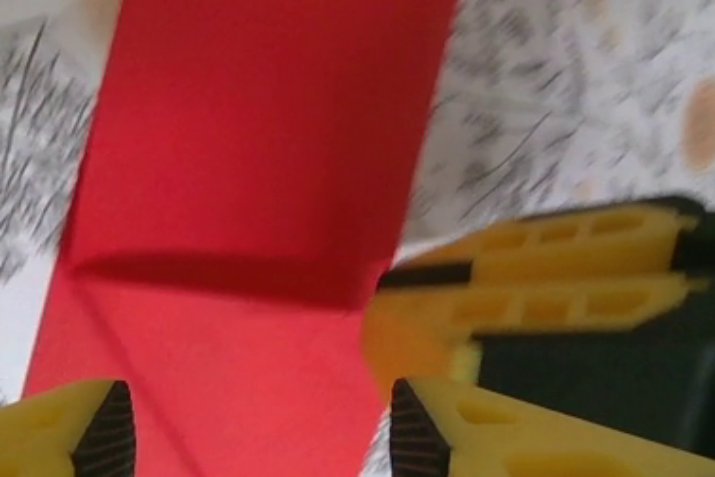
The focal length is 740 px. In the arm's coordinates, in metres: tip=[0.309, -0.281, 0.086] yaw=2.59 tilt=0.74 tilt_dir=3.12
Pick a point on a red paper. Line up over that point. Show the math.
Red paper: pixel (239, 205)
Spot straight below the gripper: (60, 292)
Error right in the picture ≈ 0.042 m
Error up in the picture ≈ 0.013 m
Picture right, in the arm's axes = (cos(yaw), sin(yaw)) = (cos(2.59), sin(2.59)) = (-0.852, 0.524)
Picture up, in the arm's axes = (-sin(yaw), cos(yaw)) = (-0.524, -0.852)
Move = error right * picture right + error up * picture up = 0.042 * (-0.852, 0.524) + 0.013 * (-0.524, -0.852) = (-0.043, 0.011) m
Target = tip + move = (0.309, -0.281) + (-0.043, 0.011) = (0.266, -0.270) m
Distance to move = sqrt((-0.043)^2 + 0.011^2) = 0.044 m
Lined up before the move (within 0.02 m)? 0.044 >= 0.02, so no
